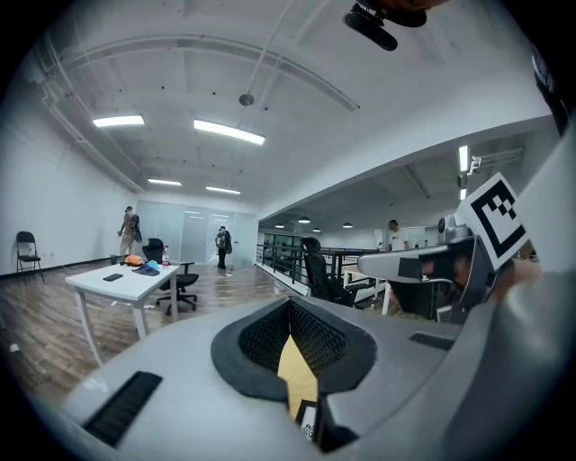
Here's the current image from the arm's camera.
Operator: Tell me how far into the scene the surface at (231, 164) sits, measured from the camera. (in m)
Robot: 4.34 meters
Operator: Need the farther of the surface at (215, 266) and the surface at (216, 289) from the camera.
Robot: the surface at (215, 266)
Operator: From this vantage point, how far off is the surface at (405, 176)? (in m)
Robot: 3.76 meters
